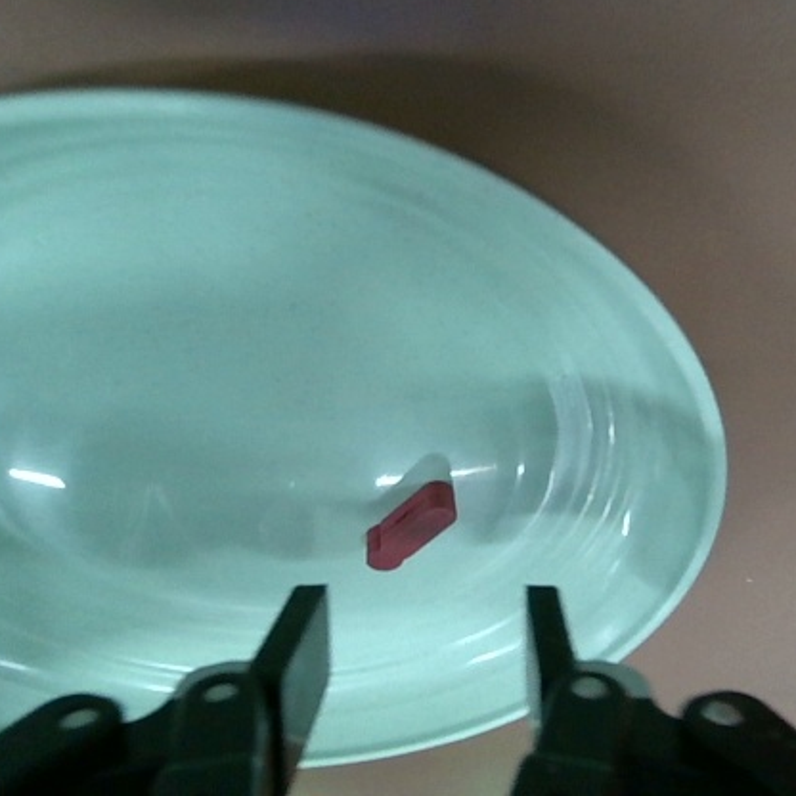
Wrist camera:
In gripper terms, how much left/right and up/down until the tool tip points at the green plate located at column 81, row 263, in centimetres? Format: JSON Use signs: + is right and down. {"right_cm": -5.6, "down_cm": -7.9}
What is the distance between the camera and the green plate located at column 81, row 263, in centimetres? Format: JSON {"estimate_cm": 12.6}
